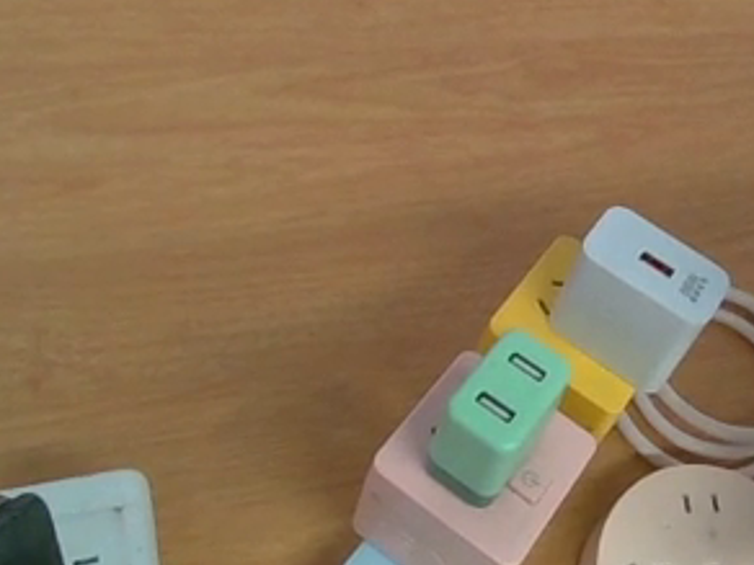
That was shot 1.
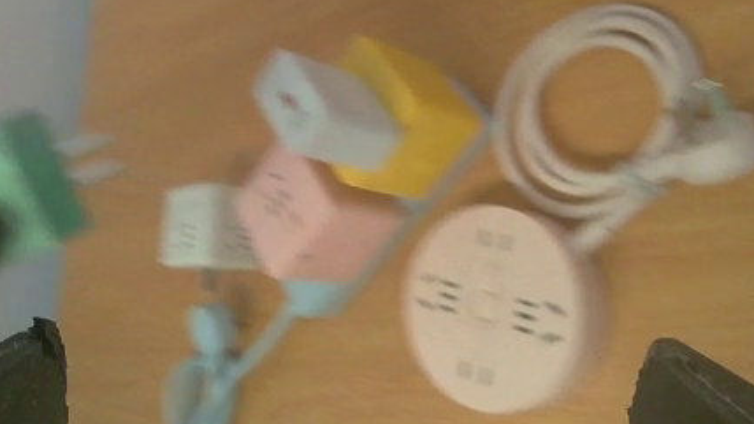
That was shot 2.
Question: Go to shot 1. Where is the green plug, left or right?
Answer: Right.

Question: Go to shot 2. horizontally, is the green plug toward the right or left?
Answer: Left.

